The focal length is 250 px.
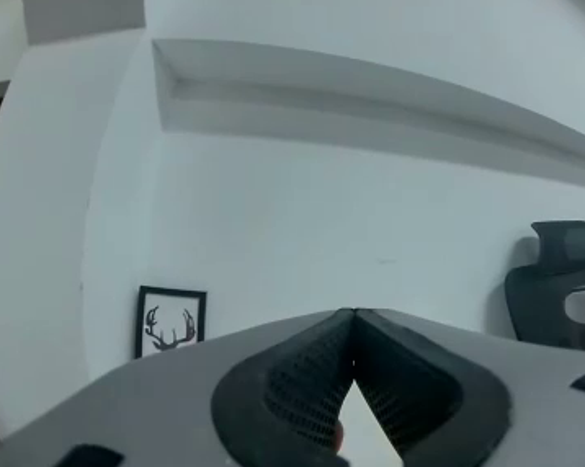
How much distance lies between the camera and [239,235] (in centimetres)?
55.6

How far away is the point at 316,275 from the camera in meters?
0.56

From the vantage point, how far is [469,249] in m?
0.57

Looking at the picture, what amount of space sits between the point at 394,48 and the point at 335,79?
15.4 centimetres

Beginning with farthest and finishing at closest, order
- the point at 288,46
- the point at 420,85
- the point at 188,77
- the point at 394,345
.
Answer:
the point at 188,77, the point at 420,85, the point at 288,46, the point at 394,345

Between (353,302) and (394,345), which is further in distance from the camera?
(353,302)

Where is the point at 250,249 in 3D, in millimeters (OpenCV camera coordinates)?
(-91, 35, 556)

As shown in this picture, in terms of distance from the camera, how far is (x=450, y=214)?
571 mm

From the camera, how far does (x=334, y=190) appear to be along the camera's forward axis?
563 millimetres

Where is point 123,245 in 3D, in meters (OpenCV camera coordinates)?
(-0.337, 0.033, 0.472)

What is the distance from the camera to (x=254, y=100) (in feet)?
1.83

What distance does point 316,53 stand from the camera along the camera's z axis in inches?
16.17

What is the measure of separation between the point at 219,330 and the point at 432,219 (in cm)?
57.4

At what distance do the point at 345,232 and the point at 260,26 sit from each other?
48.7 centimetres

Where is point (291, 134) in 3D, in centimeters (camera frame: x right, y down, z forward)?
(-0.8, -23.3, 56.0)

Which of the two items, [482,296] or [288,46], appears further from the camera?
[482,296]

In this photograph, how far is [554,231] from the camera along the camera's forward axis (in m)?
0.49

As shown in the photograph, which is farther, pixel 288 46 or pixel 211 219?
pixel 211 219

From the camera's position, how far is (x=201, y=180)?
21.78 inches

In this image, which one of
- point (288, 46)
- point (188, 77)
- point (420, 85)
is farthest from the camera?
point (188, 77)

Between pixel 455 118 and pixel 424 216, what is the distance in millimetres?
324

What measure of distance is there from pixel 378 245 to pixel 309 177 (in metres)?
0.23

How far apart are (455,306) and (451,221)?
0.23 meters
